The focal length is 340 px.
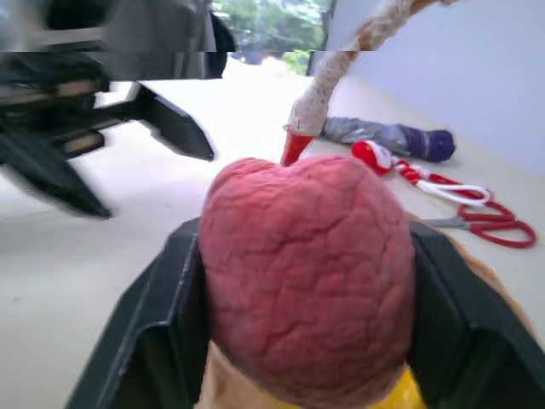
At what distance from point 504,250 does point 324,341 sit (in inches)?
16.08

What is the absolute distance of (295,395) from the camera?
6.6cm

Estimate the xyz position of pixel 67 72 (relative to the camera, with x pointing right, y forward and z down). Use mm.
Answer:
(-98, 163, -64)

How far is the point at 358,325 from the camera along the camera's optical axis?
0.202 feet

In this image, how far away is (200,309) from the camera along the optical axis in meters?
0.068

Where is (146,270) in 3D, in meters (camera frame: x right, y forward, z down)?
(-0.024, 0.066, 0.013)

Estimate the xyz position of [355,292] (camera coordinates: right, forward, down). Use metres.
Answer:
(0.016, 0.062, 0.016)

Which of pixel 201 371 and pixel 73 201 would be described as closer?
pixel 201 371

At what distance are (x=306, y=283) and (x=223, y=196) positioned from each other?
0.079 feet

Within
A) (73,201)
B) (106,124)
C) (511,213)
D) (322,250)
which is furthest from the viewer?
(511,213)

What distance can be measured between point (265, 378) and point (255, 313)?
0.044 feet

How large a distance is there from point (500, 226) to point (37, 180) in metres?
0.473

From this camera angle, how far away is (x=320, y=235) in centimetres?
6.2

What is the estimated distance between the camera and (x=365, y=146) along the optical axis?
18.65 inches

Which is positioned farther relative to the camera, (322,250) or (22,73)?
(22,73)

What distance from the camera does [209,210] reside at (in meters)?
0.070

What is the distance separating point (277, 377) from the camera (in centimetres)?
6.4

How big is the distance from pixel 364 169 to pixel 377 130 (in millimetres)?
493

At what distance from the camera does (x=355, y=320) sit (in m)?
0.061

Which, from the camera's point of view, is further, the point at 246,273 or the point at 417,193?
the point at 417,193

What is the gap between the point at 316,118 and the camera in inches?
7.16

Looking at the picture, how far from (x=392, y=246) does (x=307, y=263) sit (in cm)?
1.8

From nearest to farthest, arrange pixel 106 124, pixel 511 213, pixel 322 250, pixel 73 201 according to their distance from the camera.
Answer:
pixel 322 250 → pixel 73 201 → pixel 106 124 → pixel 511 213
